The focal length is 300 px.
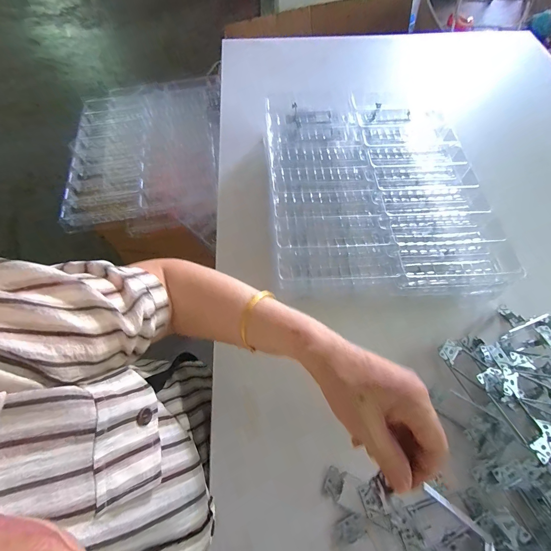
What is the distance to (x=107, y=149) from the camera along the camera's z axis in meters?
0.764

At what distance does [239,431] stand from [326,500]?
0.432ft

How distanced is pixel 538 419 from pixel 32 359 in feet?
1.747

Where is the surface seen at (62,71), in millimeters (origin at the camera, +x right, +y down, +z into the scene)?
(-1361, -1301, 1894)

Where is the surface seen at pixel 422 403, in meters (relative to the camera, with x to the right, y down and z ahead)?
(0.116, 0.101, 0.234)

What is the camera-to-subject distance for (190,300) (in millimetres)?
353

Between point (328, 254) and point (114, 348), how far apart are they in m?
0.301

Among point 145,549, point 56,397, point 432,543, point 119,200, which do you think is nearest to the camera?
point 56,397

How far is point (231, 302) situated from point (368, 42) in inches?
36.17

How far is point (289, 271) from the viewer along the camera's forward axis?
419mm

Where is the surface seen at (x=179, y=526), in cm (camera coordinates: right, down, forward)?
(-7.5, 19.8, 23.4)

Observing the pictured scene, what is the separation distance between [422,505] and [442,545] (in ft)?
0.121

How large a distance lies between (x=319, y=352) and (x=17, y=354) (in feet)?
0.700

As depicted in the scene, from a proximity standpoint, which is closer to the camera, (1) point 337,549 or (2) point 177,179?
(1) point 337,549

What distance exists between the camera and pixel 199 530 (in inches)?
9.81

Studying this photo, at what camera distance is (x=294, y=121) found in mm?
585

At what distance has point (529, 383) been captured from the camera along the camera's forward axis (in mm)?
412

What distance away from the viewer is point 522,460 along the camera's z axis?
345mm

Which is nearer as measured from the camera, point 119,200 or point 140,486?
point 140,486

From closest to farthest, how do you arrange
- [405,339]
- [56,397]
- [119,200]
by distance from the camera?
[56,397] → [405,339] → [119,200]

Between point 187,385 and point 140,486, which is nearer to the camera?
point 140,486

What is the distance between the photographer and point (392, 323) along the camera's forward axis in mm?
449

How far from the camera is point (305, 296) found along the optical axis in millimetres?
434
